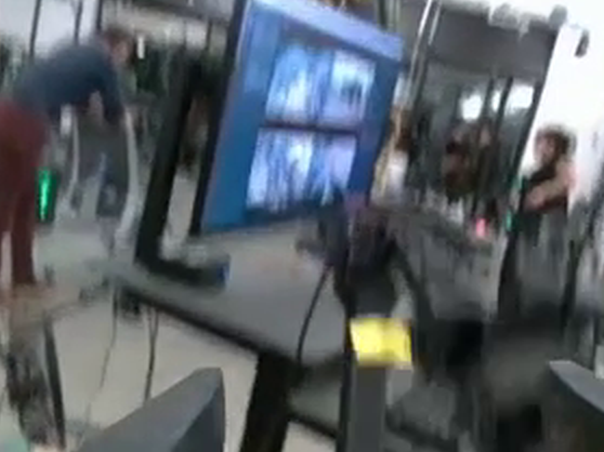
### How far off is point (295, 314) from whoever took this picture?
1.20 meters

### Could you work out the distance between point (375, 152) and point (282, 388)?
0.74 meters

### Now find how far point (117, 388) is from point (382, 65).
1.93 meters

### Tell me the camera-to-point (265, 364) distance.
1.09 meters

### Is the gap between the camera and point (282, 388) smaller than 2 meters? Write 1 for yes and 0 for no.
1

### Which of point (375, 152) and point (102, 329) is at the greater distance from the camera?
Point (102, 329)

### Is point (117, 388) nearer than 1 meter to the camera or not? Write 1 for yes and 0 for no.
0

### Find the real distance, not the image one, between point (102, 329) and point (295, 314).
2.47 meters

